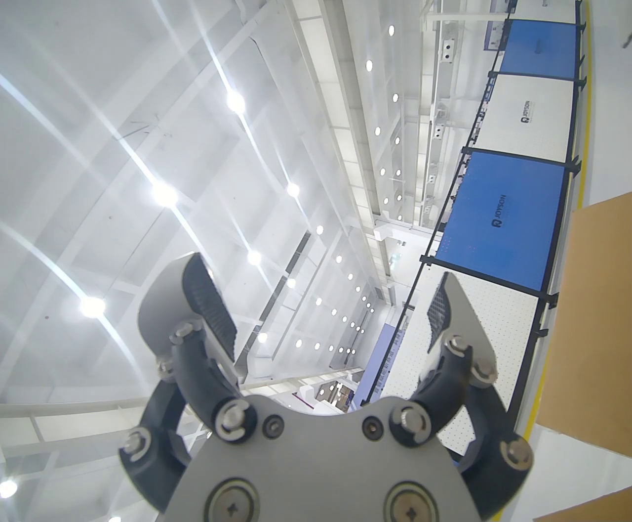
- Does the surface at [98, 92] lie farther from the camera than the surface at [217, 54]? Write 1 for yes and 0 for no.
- 0
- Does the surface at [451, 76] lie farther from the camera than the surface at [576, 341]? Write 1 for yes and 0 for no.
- 1
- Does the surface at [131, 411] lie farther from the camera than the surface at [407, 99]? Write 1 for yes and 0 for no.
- 0
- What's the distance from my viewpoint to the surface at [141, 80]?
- 4.71 meters.
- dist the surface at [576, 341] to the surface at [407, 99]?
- 12.40 meters.
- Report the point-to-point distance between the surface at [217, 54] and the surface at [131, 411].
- 9.94 meters.
